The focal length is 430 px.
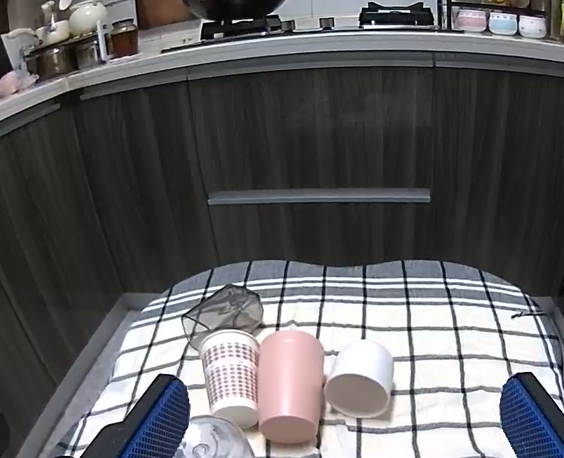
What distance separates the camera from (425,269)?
653mm

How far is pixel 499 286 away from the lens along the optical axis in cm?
58.7

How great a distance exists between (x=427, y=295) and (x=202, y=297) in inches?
13.43

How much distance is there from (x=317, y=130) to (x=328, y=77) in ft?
0.442

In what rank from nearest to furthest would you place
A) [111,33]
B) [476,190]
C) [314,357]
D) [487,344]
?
[314,357] → [487,344] → [476,190] → [111,33]

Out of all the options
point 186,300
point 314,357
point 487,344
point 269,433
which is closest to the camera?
point 269,433

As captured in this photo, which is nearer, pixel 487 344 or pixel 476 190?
pixel 487 344

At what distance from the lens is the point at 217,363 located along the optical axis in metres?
0.444

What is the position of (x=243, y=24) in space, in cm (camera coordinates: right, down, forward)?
(-12.8, -59.6, 116.8)

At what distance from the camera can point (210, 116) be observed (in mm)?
1064

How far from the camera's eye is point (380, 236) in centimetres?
112.5

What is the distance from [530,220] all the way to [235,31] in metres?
0.979

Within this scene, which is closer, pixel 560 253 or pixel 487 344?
pixel 487 344

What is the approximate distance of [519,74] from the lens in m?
0.849

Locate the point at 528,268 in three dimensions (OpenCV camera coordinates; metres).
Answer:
(0.685, 0.104, 1.067)

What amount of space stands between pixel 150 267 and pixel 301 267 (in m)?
0.781

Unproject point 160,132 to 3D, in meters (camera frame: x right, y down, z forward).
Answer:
(-0.327, -0.259, 1.109)

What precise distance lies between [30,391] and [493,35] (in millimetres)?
1538

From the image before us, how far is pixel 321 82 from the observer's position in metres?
0.971

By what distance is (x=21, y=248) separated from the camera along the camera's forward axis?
94.8 cm

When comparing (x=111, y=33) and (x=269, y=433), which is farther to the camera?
(x=111, y=33)

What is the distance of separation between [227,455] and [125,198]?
1.080m

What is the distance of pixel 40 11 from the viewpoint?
1.424 meters
